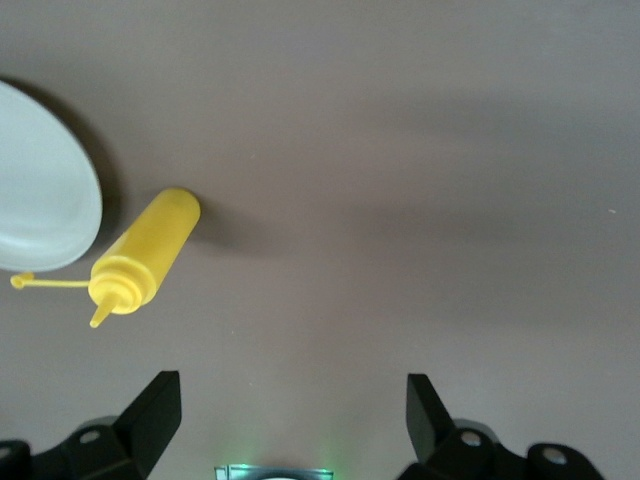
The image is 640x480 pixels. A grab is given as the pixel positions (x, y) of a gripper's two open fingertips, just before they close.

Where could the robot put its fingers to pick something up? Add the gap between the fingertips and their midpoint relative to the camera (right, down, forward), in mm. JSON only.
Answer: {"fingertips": [[113, 228], [132, 322]], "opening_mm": 82, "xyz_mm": [-143, 27, 276]}

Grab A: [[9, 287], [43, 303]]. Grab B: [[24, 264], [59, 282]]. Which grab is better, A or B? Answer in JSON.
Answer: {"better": "B", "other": "misses"}

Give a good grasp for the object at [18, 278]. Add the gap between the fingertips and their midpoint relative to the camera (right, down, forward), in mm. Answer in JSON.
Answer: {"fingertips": [[35, 278], [41, 258]], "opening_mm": 29, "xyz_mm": [-298, 28, 402]}

